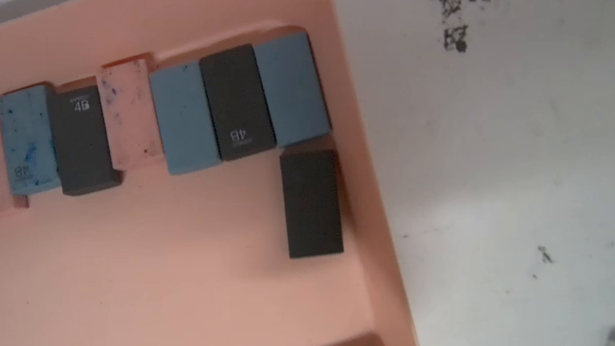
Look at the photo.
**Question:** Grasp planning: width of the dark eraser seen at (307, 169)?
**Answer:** 24 millimetres

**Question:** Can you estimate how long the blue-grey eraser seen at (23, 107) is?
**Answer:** 46 millimetres

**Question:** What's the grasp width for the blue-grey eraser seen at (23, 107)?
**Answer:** 24 millimetres

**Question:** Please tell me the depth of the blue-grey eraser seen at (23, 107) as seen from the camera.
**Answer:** 166 millimetres

